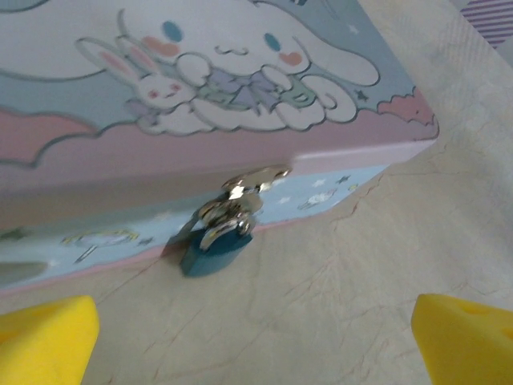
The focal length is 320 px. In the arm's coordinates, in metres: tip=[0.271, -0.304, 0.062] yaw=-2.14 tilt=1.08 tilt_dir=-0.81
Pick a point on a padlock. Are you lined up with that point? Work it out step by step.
Padlock: at (228, 220)
Spot straight below the gripper: (210, 334)
Error right in the picture ≈ -0.008 m (measured parallel to the ground, though from here the point appears right of the landing spot)
Error up in the picture ≈ 0.031 m
Picture right, in the arm's axes = (cos(yaw), sin(yaw)) = (cos(-2.14), sin(-2.14)) = (-0.539, -0.842)
Picture up, in the arm's axes = (-sin(yaw), cos(yaw)) = (0.842, -0.539)
Move = error right × picture right + error up × picture up = -0.008 × (-0.539, -0.842) + 0.031 × (0.842, -0.539) = (0.030, -0.010) m
New position = tip + move = (0.271, -0.304) + (0.030, -0.010) = (0.301, -0.314) m
Length of the move = √(0.030² + (-0.010)²) = 0.032 m
Lined up (within 0.02 m)? 0.032 ≥ 0.02, so no
